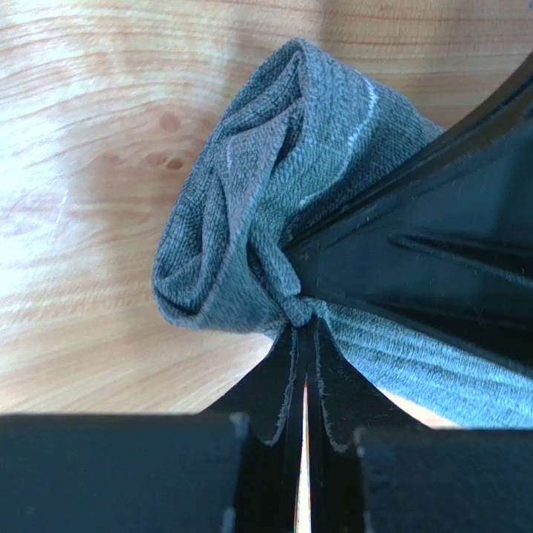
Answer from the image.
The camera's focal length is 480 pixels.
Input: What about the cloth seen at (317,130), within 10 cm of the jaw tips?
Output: yes
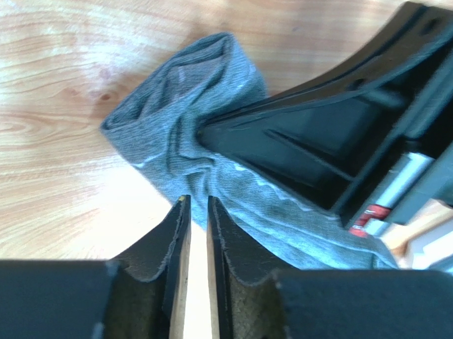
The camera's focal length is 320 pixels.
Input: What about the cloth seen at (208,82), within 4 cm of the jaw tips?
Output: no
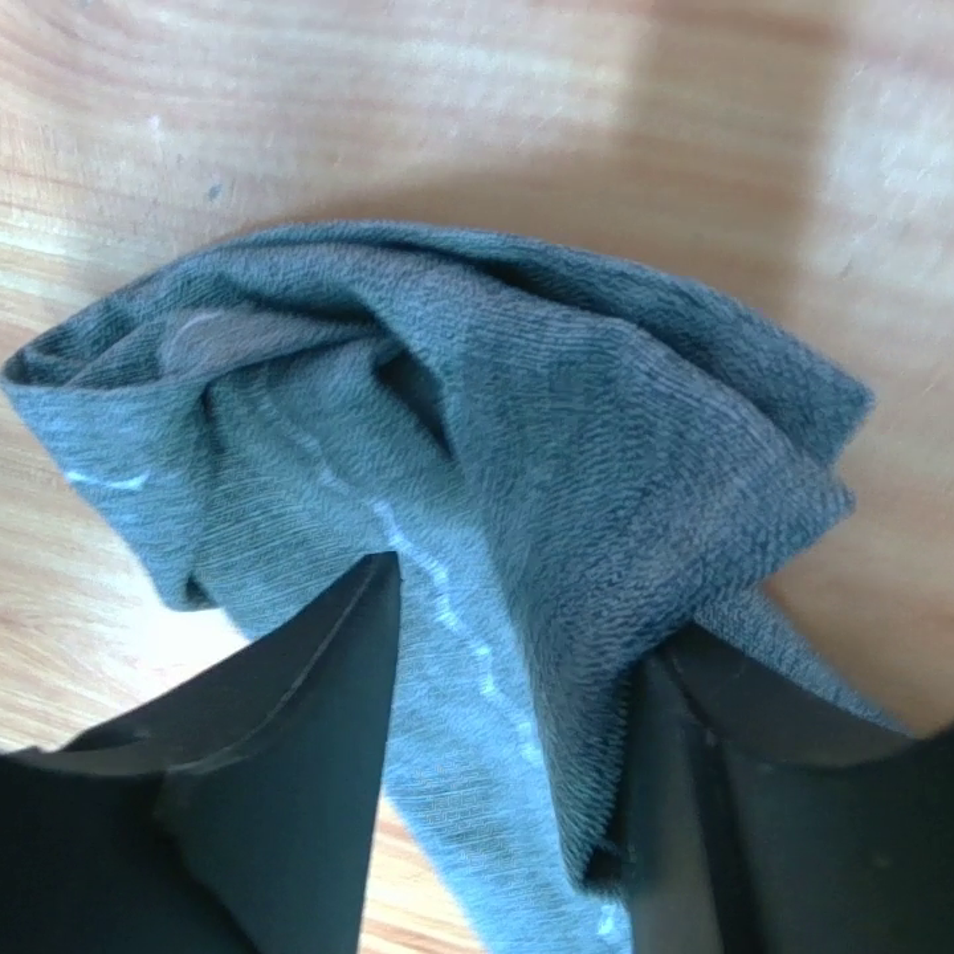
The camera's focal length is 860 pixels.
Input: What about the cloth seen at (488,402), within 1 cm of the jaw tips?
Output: no
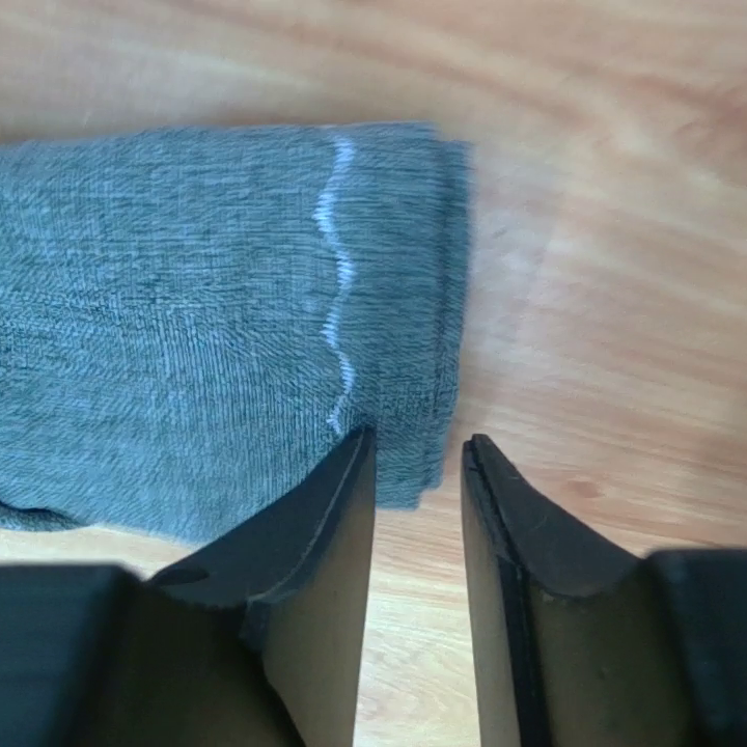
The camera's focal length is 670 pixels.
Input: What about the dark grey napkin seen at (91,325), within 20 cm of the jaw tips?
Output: yes
